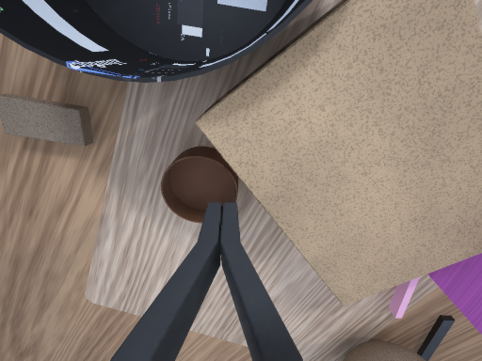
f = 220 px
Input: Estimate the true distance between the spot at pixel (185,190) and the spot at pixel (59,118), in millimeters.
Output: 114 mm
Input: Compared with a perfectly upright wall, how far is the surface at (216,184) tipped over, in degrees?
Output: 90°
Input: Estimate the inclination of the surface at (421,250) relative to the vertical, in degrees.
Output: 90°
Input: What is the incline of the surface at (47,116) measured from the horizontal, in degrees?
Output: 0°
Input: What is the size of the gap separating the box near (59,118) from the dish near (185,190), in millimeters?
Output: 70 mm
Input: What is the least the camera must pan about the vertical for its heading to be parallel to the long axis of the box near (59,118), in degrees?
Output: 83°
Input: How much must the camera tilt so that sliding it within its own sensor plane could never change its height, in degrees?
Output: 27°
